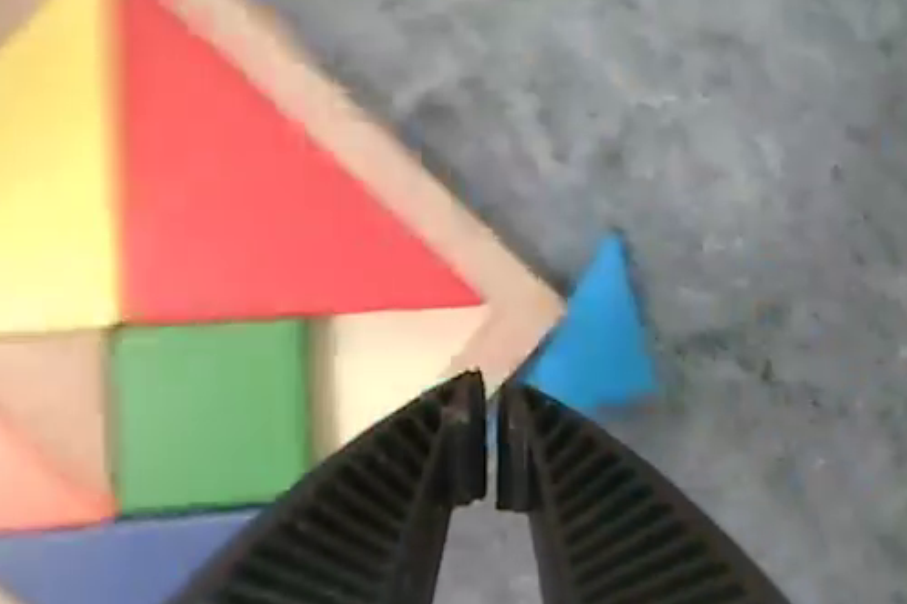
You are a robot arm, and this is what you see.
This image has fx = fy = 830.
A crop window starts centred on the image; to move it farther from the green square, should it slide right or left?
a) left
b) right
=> b
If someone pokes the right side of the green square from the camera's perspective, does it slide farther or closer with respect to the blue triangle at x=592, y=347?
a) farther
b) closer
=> a
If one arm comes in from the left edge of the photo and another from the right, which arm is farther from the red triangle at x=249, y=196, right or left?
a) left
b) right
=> b
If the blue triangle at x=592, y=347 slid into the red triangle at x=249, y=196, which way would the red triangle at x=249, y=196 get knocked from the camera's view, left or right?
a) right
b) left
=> b
